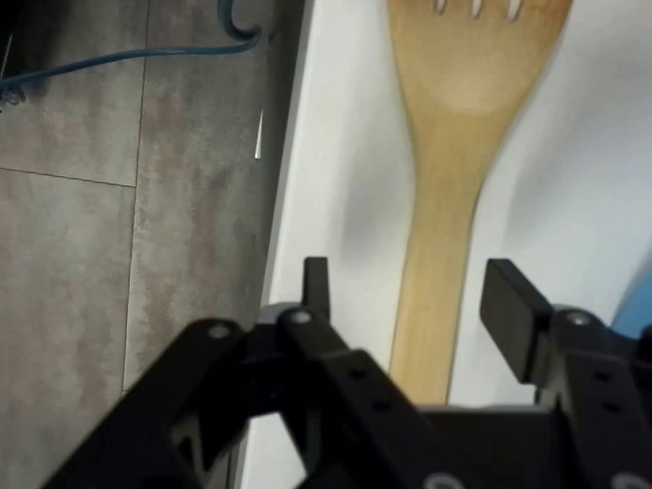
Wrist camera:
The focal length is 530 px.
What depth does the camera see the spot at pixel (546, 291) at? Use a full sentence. From the lens, the spot at pixel (546, 291) is about 20.3 cm away.
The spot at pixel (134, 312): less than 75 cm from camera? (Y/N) N
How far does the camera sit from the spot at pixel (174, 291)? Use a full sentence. The spot at pixel (174, 291) lies at roughly 110.7 cm from the camera.
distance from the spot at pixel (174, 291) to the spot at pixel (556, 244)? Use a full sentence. The spot at pixel (556, 244) lies at a distance from the spot at pixel (174, 291) of about 100.1 cm.
